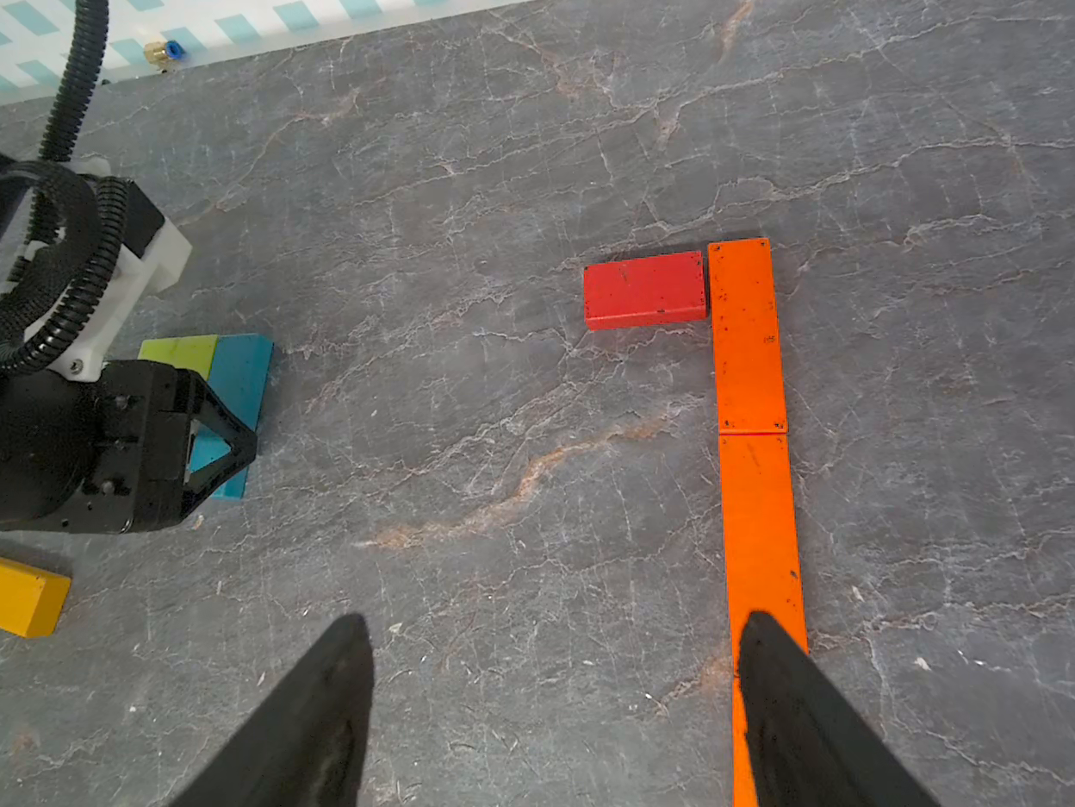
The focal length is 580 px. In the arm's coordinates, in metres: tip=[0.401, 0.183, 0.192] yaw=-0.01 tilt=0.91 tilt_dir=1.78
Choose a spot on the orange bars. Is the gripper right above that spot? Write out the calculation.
Orange bars: at (745, 330)
Where the gripper would land: (669, 630)
Gap right in the picture ~ 0.046 m
Gap up in the picture ~ 0.118 m
Picture right, in the arm's axes = (cos(yaw), sin(yaw)) = (cos(-0.01), sin(-0.01)) = (1.000, -0.010)
Picture up, in the arm's axes = (-sin(yaw), cos(yaw)) = (0.010, 1.000)
Move = gap right * picture right + gap up * picture up = 0.046 * (1.000, -0.010) + 0.118 * (0.010, 1.000) = (0.047, 0.118) m
Goal = tip + move = (0.401, 0.183) + (0.047, 0.118) = (0.448, 0.301) m
Distance to move = sqrt(0.047**2 + 0.118**2) = 0.127 m
Lined up (within 0.02 m)? 0.127 >= 0.02, so no
